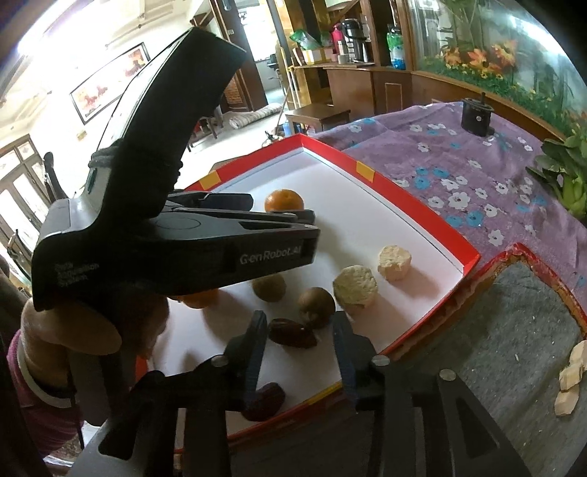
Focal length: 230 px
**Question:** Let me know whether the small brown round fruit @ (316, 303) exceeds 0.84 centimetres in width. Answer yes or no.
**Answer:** Yes.

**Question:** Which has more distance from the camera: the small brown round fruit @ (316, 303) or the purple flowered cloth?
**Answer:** purple flowered cloth

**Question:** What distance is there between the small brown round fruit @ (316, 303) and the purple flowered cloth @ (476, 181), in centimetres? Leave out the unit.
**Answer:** 24.9

